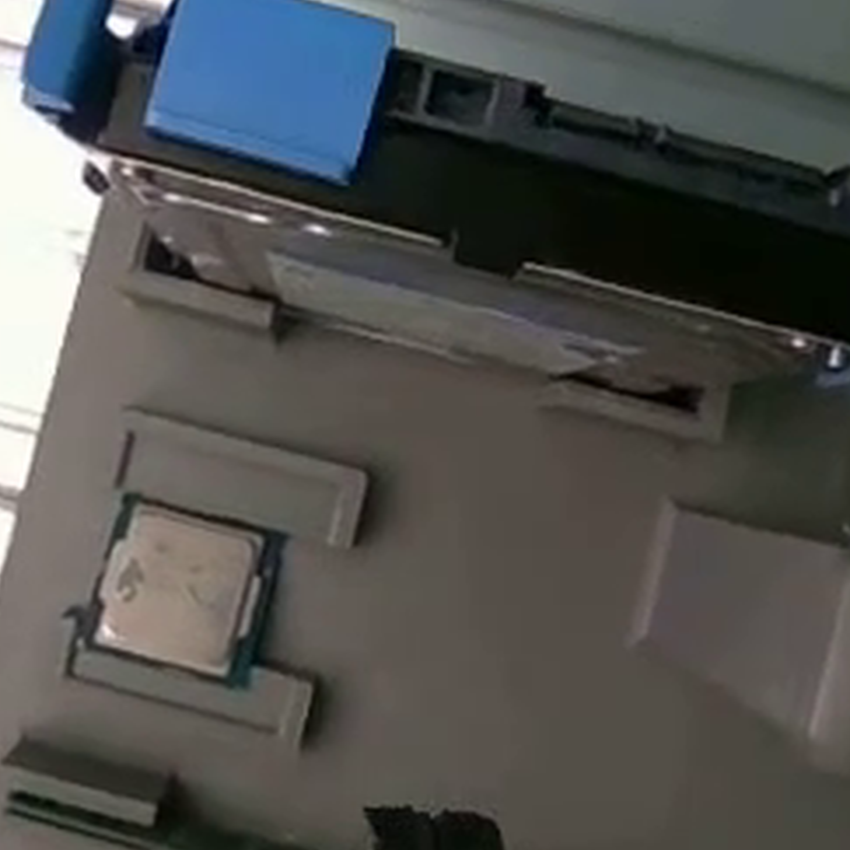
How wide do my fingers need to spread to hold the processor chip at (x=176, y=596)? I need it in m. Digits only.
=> 0.034
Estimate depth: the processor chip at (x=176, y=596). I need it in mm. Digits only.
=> 302
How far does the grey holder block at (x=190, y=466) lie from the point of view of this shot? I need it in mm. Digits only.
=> 304
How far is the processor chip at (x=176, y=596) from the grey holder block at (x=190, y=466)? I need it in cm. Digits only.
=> 2.8
